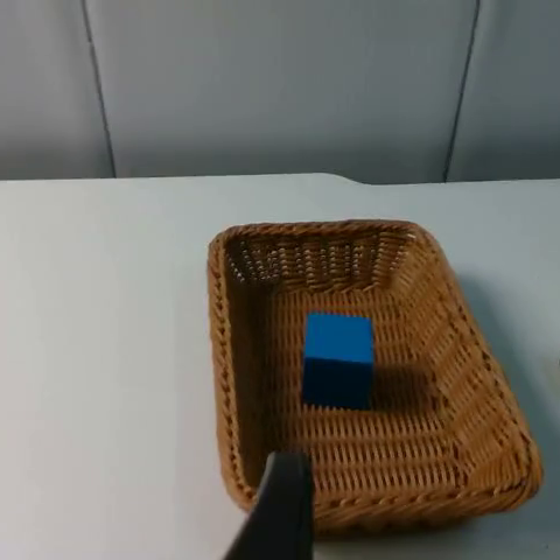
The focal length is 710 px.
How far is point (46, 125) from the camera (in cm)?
81.7
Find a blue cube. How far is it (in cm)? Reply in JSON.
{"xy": [338, 358], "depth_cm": 50.9}
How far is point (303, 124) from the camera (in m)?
0.831
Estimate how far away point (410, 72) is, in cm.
79.3
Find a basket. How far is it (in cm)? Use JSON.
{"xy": [235, 385], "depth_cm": 48.9}
